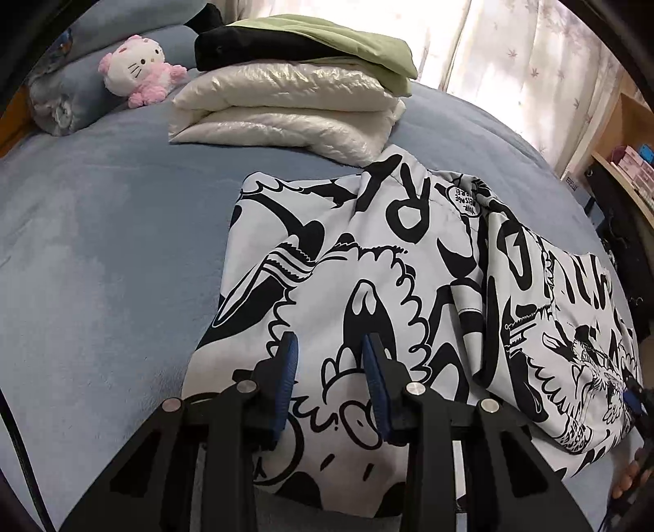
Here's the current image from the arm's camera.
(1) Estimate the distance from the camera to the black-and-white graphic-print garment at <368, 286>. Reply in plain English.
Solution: Maybe 14.4 cm.
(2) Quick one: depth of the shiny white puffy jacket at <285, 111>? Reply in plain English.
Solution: Maybe 22.6 cm.
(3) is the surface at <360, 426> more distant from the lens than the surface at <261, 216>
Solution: No
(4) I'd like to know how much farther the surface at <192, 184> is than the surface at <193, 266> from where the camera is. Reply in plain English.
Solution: It's 5.3 cm deeper.
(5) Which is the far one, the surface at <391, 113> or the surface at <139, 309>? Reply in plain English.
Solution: That's the surface at <391, 113>.
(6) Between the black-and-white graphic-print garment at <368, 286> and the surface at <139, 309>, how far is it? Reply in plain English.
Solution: roughly 14.4 cm
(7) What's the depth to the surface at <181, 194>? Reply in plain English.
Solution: The surface at <181, 194> sits about 19.8 cm away.
